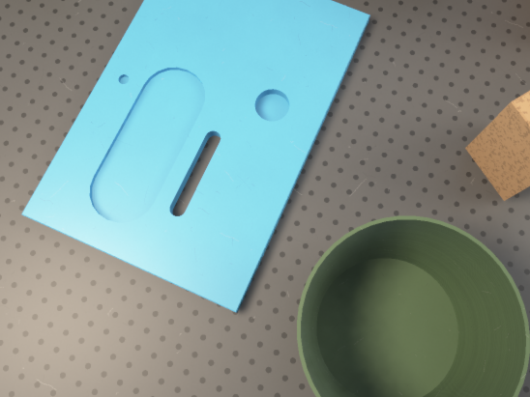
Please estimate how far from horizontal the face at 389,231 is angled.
Roughly 83 deg

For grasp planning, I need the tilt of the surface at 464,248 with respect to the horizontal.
Roughly 84 deg

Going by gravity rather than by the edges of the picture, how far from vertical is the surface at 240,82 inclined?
Roughly 90 deg

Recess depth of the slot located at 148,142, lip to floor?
Roughly 3 mm

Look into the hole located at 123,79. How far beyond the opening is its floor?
Roughly 3 mm

